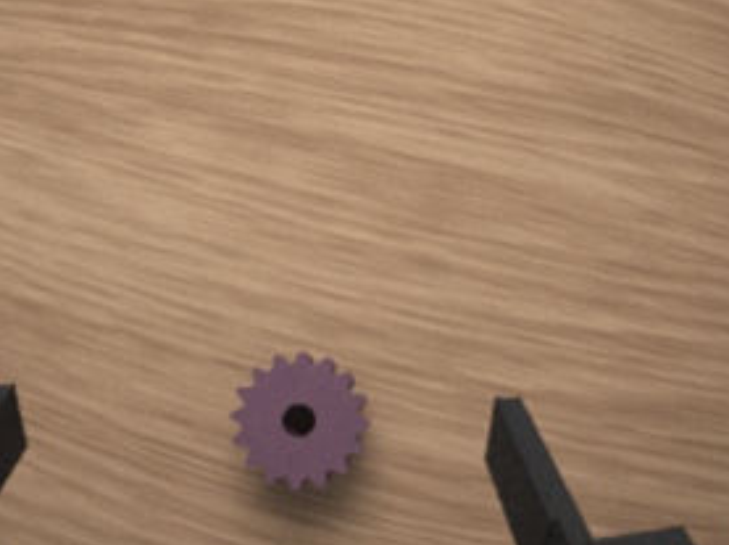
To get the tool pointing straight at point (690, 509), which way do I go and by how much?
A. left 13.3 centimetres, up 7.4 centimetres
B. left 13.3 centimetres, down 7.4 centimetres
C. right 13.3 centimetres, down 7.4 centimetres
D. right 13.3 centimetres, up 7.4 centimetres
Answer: C. right 13.3 centimetres, down 7.4 centimetres
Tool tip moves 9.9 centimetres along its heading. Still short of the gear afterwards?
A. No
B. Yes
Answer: A. No
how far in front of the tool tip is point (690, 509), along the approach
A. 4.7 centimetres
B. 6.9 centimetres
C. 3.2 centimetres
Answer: A. 4.7 centimetres
